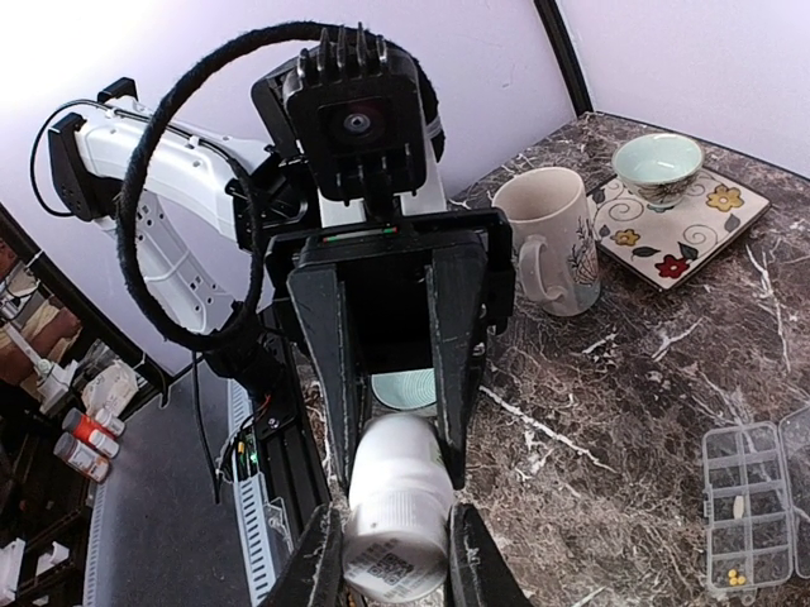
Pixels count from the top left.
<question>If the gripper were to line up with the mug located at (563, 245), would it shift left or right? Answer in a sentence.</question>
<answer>The mug located at (563, 245) is positioned to the gripper's right.</answer>
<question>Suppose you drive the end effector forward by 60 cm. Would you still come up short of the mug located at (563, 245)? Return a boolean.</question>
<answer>False</answer>
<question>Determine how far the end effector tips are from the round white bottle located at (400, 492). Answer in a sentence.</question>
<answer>The round white bottle located at (400, 492) is located 0.012 m from the end effector's fingertips.</answer>
